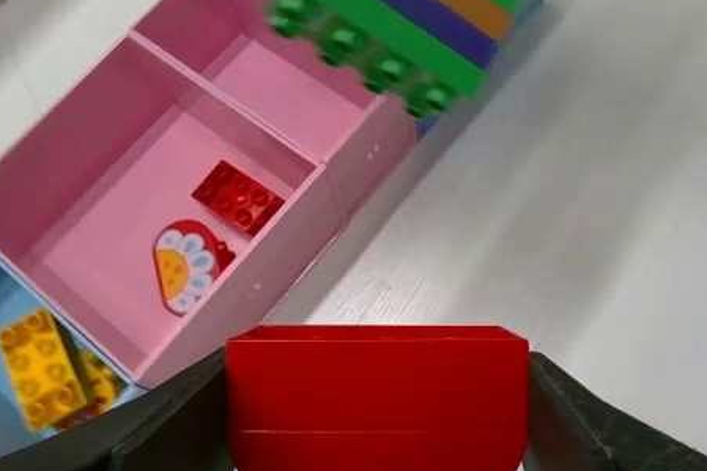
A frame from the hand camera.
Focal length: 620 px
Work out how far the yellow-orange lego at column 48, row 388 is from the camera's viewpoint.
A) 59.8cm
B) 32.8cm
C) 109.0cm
B
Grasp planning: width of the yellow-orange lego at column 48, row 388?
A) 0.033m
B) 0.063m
A
